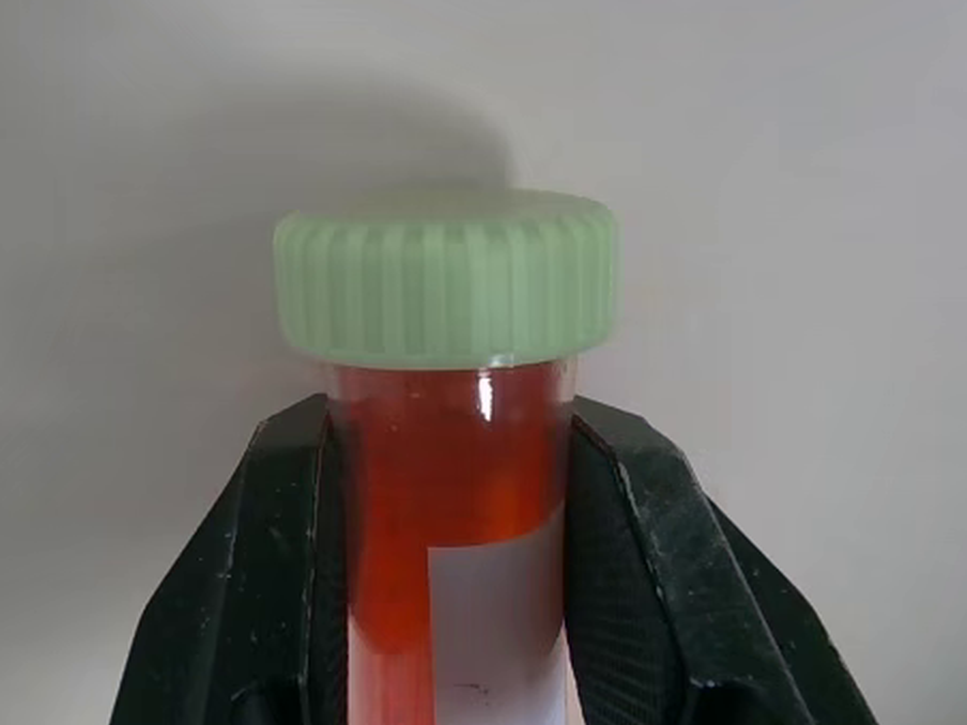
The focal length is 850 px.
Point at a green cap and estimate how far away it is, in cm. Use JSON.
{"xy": [422, 276], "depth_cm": 7.2}
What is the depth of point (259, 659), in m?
0.06
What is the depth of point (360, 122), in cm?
9.9
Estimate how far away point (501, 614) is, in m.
0.08
